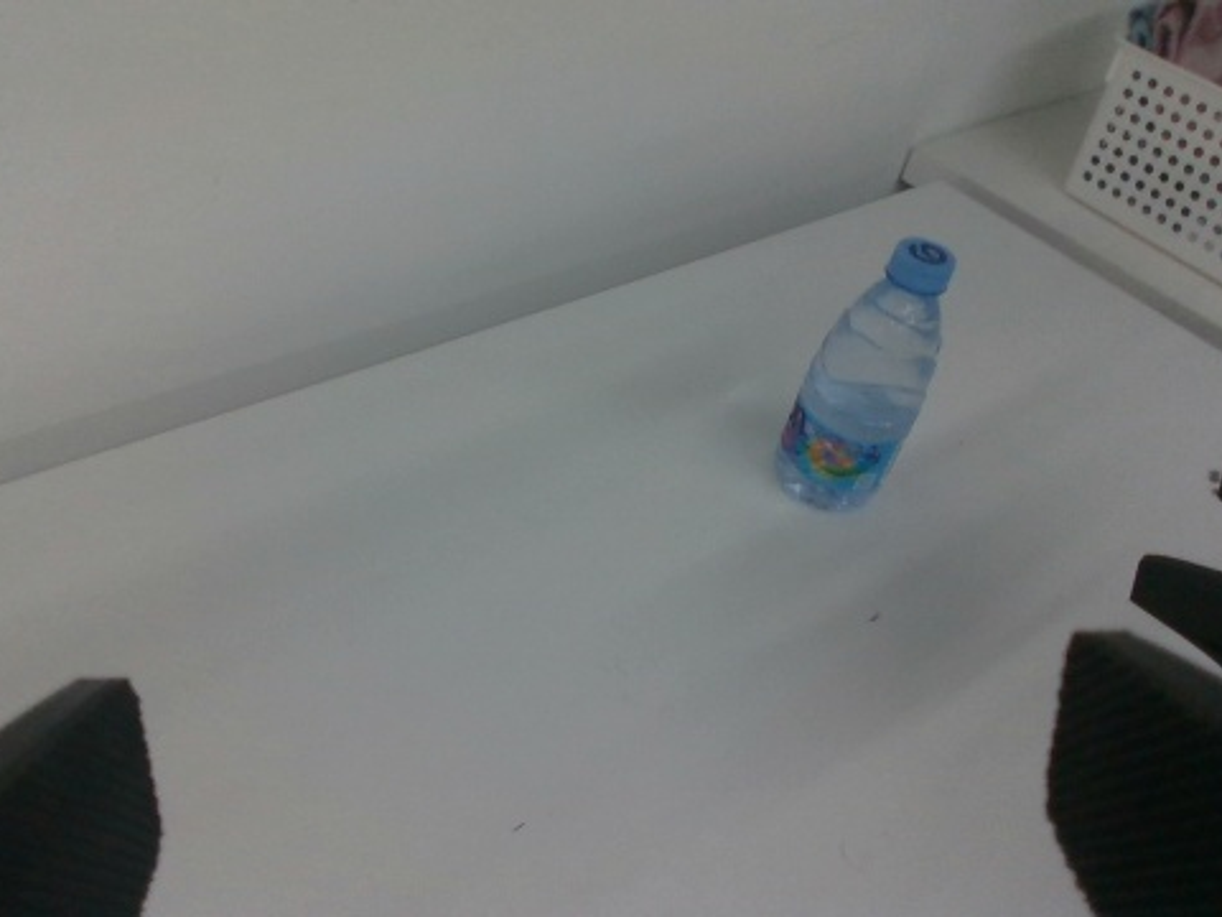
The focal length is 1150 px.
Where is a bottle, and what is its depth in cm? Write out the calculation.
Pixel: (861, 398)
Endpoints: (819, 347), (922, 398)
Span in pixels = √((922 - 819)² + (398 - 347)²) = 115 px
Physical span ≈ 6.1 cm
Distance = focal length · physical span / span in pixels = 1150 · 6.1 / 115 = 61.0 cm
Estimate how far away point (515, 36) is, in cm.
69.6
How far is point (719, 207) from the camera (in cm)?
92.8
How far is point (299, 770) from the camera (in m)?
0.515
